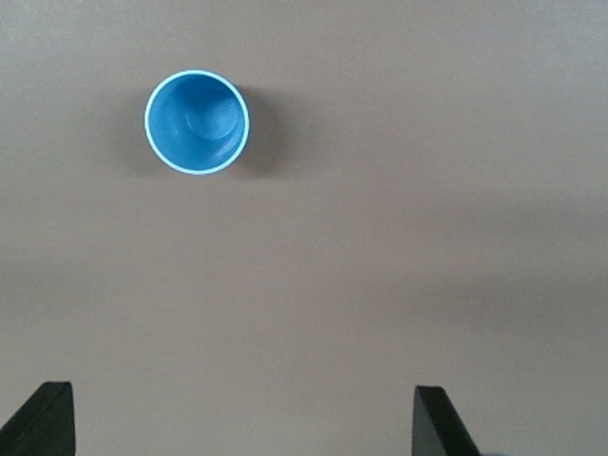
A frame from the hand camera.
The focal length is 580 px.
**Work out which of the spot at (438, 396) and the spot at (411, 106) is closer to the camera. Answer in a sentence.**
The spot at (438, 396) is the nearer one.

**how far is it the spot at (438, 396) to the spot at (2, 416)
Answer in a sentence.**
It comes to 59.1 cm.

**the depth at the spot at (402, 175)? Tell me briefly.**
About 54.4 cm.

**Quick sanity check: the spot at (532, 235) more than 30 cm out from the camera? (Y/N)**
Y

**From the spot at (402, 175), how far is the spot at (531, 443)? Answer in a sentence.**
That's roughly 31.0 cm.

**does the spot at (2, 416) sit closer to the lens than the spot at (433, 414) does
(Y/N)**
N

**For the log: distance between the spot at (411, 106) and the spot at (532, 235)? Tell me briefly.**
About 17.1 cm apart.

